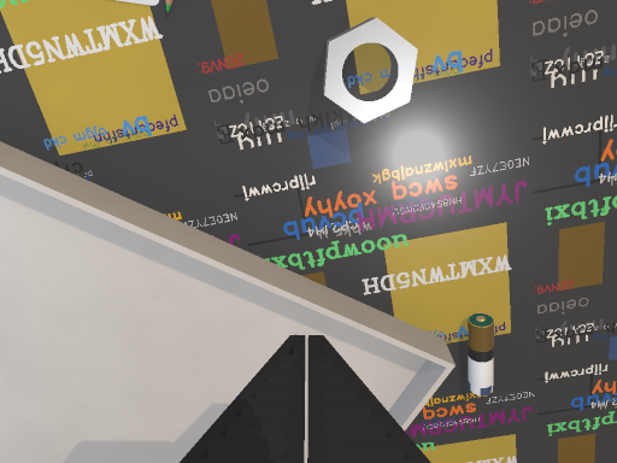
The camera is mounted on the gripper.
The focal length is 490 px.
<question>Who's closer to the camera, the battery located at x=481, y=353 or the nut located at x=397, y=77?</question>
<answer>Depth-wise, of the battery located at x=481, y=353 and the nut located at x=397, y=77, the nearer is the nut.</answer>
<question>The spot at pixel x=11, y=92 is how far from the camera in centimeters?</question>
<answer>The spot at pixel x=11, y=92 lies at roughly 23.8 centimeters from the camera.</answer>
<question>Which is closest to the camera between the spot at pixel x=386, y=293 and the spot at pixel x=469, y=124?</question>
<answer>Of the spot at pixel x=386, y=293 and the spot at pixel x=469, y=124, the lower depth value goes to the spot at pixel x=469, y=124.</answer>
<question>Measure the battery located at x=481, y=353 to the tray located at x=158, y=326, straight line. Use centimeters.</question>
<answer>The real-world distance between the battery located at x=481, y=353 and the tray located at x=158, y=326 is approximately 18.8 centimeters.</answer>
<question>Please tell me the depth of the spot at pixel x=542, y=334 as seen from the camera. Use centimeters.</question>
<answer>The distance between the lens and the spot at pixel x=542, y=334 is 29.5 centimeters.</answer>
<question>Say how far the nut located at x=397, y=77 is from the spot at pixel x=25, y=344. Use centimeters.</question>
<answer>A straight line from the nut located at x=397, y=77 to the spot at pixel x=25, y=344 would be 25.8 centimeters long.</answer>
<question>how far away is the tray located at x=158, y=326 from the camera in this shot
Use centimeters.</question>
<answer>The estimated depth of the tray located at x=158, y=326 from the camera is 28.8 centimeters.</answer>
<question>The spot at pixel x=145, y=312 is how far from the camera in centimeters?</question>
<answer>The spot at pixel x=145, y=312 is at a depth of 28.5 centimeters.</answer>
